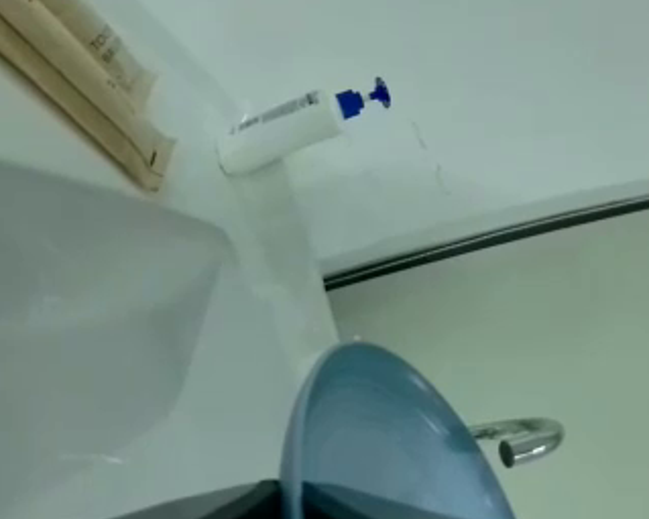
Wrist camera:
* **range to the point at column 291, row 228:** 40.5 cm
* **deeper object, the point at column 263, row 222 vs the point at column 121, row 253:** the point at column 263, row 222
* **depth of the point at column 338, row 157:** 43.6 cm
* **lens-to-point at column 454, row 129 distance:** 41.5 cm
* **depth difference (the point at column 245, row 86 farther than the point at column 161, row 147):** 27.1 cm
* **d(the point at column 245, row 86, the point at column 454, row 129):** 31.9 cm
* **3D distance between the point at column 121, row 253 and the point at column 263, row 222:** 20.0 cm
